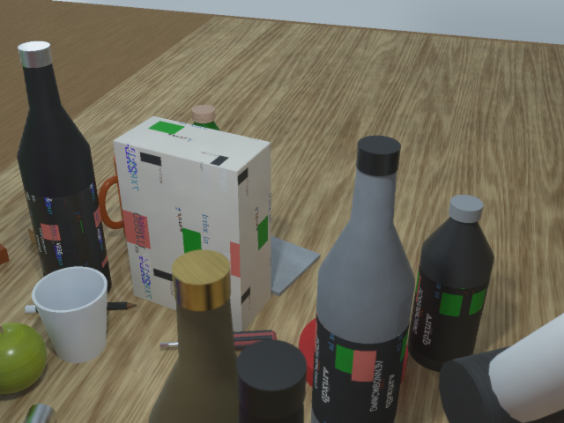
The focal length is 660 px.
The distance from the camera to point 225,26 exceeds that to point 306,196 by 0.75 m.
Point 385,97 appears at a camera distance of 1.33 m.
Point 385,97 and point 378,310 sit about 0.90 m from each other.
Measured from the camera, the bottle at 450,287 is 0.63 m away.
